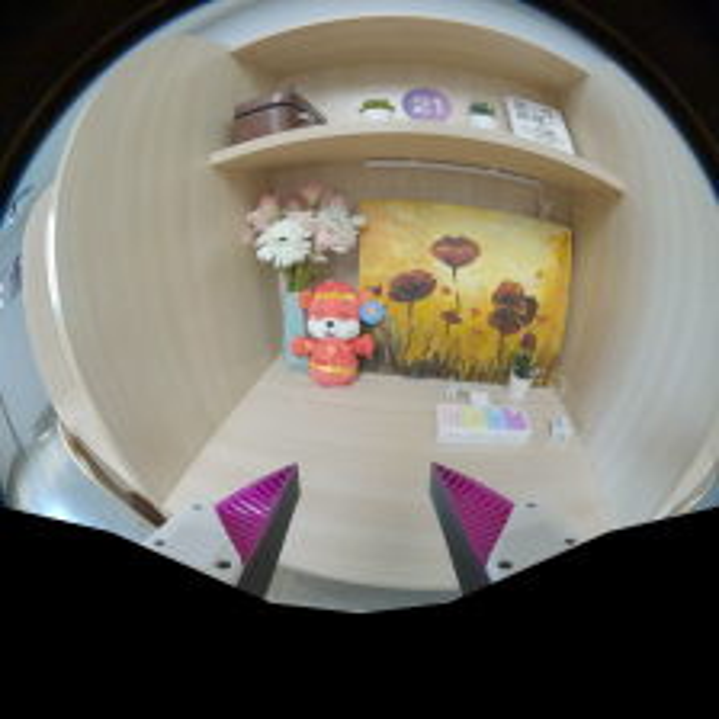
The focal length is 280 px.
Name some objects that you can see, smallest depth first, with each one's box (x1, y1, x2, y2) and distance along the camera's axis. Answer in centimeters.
small white box: [552, 417, 571, 440], 43.8 cm
white pastel box: [437, 404, 533, 443], 46.9 cm
artificial flower bouquet: [247, 180, 366, 292], 50.7 cm
small potted plant: [507, 347, 536, 398], 54.6 cm
yellow flower painting: [360, 199, 571, 385], 56.7 cm
red plush toy: [289, 279, 382, 388], 59.1 cm
blue vase: [282, 292, 308, 376], 61.7 cm

